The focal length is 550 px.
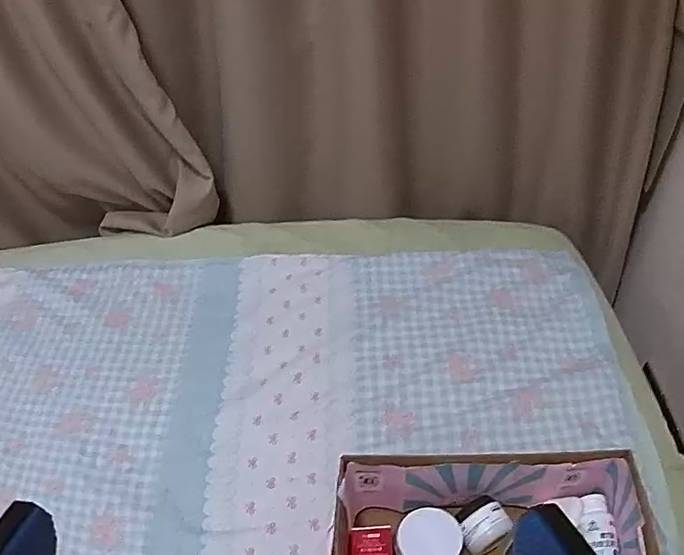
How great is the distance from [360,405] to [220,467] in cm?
19.8

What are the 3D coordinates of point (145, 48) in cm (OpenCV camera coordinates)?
(-31.2, -39.0, 81.7)

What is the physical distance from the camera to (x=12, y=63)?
2.636 ft

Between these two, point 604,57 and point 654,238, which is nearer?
point 604,57

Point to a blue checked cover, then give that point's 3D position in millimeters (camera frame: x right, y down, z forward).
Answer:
(146, 422), at (-262, 191, 685)

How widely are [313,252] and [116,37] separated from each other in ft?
1.622

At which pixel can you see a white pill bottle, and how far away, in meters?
(601, 531), 0.494 meters

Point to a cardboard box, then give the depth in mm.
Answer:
[632, 485], 488 mm

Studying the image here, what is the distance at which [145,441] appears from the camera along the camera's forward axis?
2.175 ft

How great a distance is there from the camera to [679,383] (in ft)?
2.771

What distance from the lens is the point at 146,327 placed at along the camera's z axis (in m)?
0.823

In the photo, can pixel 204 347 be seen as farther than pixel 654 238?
No

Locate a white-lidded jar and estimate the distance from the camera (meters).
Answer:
(428, 538), 0.512 meters

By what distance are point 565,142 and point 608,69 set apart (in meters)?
0.166

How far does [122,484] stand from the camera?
61.0 centimetres

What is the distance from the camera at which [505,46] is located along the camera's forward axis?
0.846 m

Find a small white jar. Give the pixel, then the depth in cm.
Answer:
[486,524], 52.0 cm

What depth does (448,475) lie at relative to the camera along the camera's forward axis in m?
0.540

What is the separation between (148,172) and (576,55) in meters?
0.779

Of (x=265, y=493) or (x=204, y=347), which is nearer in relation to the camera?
(x=265, y=493)

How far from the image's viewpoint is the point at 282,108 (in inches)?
36.58

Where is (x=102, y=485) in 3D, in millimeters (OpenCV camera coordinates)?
(-300, 258, 607)
